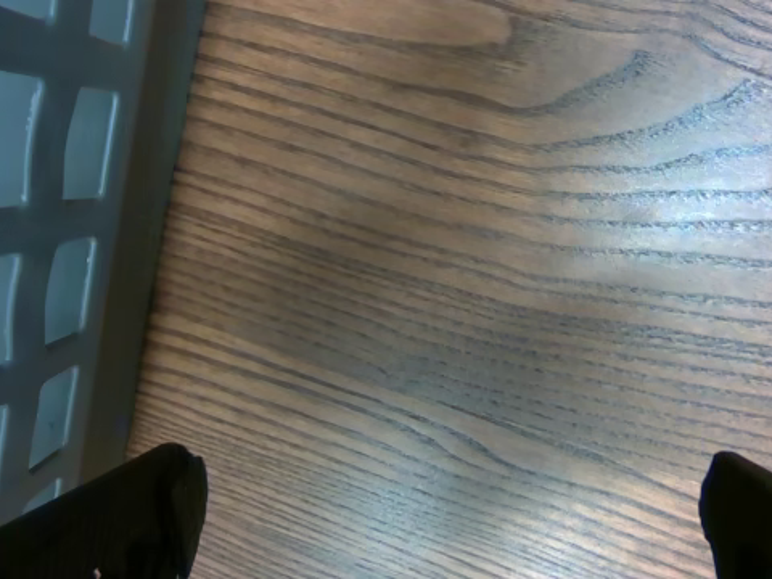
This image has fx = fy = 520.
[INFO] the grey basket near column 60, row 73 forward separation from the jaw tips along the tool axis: 0.042m.
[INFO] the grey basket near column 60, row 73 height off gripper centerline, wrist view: Up: 0.066m.
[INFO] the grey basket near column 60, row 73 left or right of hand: Left.
